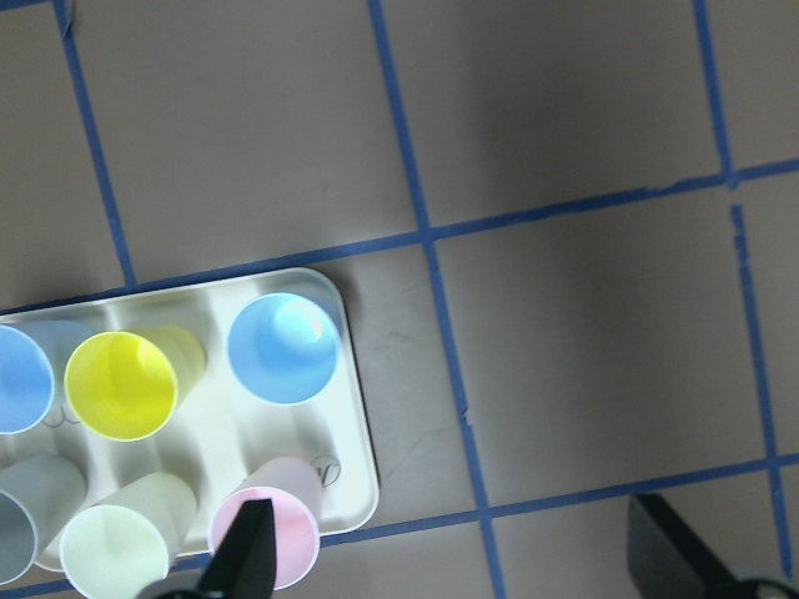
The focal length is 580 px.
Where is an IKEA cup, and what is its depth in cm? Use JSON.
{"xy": [129, 377], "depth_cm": 41.5}
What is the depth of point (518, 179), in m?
0.454
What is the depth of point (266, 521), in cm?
13.8
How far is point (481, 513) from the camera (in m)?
0.487
